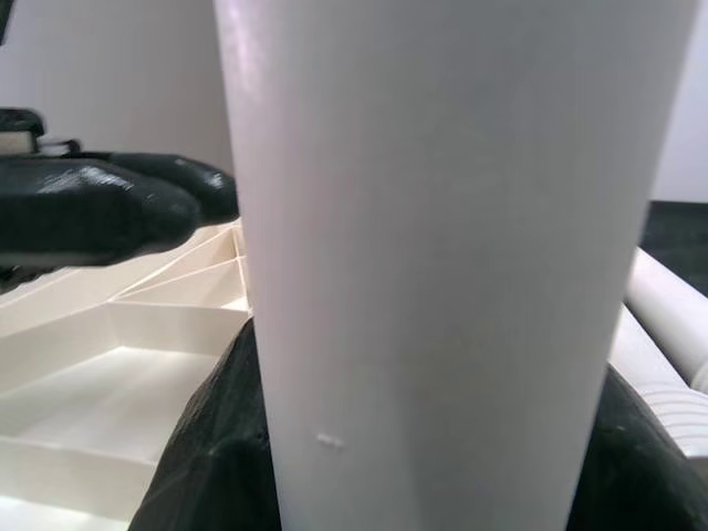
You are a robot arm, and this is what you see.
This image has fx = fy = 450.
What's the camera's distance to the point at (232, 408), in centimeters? Close to 6 centimeters.
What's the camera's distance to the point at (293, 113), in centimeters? Close to 5 centimeters.
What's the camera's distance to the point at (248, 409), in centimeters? Close to 6 centimeters.
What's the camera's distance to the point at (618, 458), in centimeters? Close to 6 centimeters.
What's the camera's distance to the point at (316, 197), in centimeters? Close to 5 centimeters.
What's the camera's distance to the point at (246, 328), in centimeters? Close to 8 centimeters.
